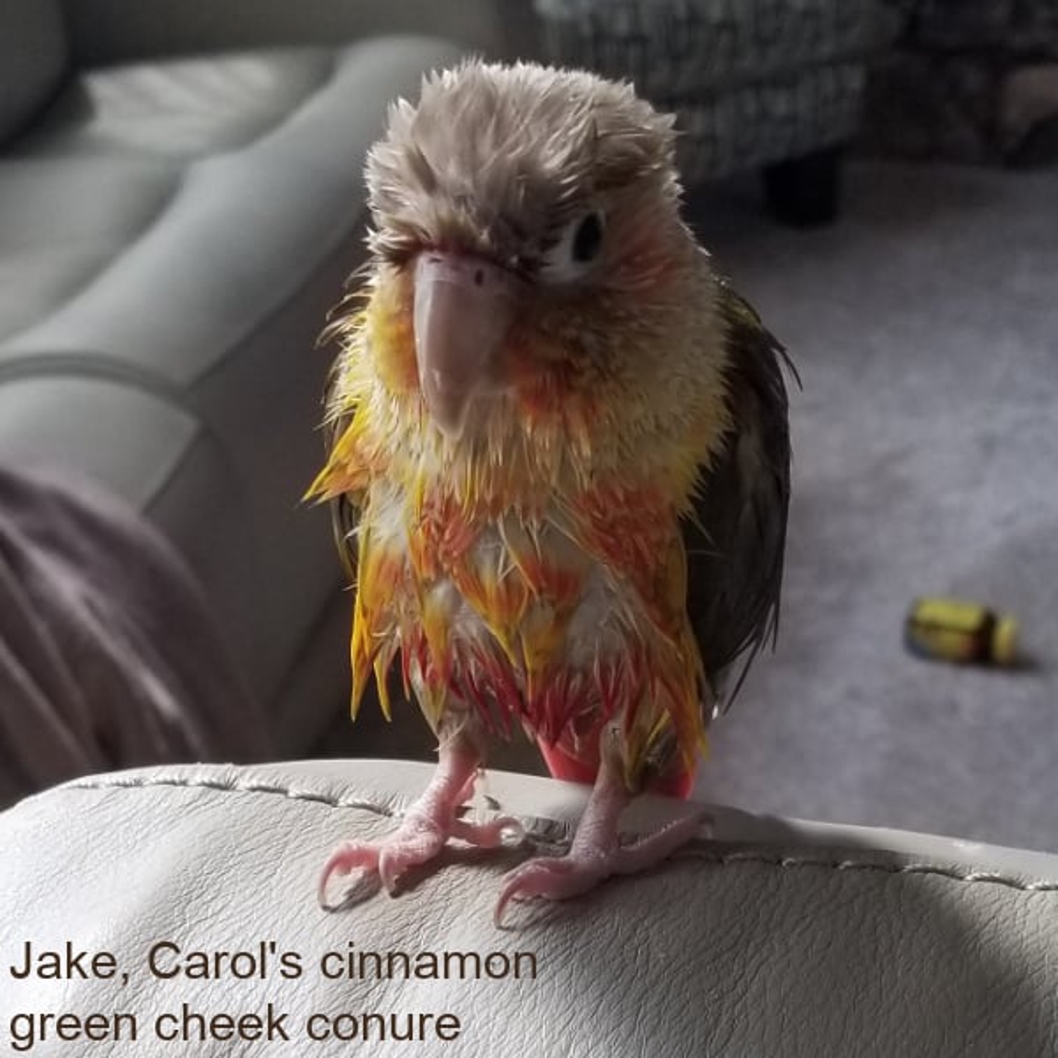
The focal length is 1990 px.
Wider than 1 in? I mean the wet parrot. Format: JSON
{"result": true}
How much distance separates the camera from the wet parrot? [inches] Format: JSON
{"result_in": 13.9}
